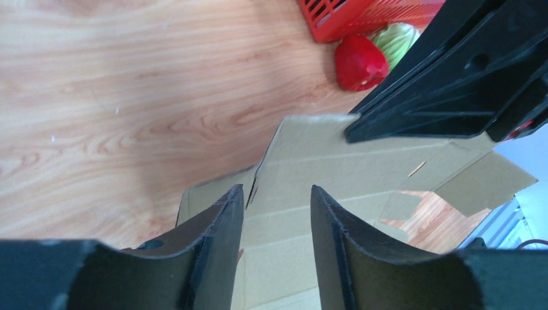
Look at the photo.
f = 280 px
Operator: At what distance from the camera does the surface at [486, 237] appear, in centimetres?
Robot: 58.7
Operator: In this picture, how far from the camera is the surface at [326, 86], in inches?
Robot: 18.1
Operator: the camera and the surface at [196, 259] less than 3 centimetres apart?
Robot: no
